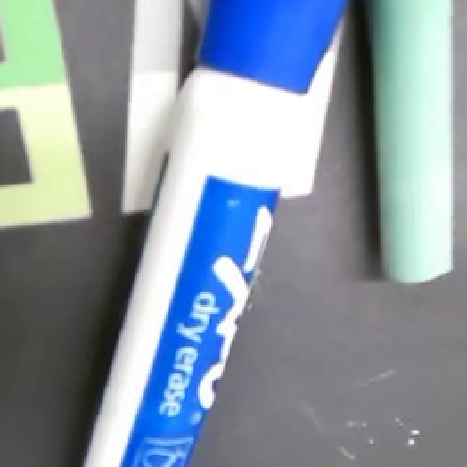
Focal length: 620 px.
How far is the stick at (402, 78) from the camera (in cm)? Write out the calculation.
Real size ~ 1.0 cm
Edges: (373, 78), (451, 78)
Size in pixels = 451 - 373 = 78 px
Distance from the camera = focal length * real size / size in pixels = 620 * 1.0 / 78 = 7.9 cm
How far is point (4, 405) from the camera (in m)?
0.110
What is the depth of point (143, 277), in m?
0.086
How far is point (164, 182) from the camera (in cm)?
8.2
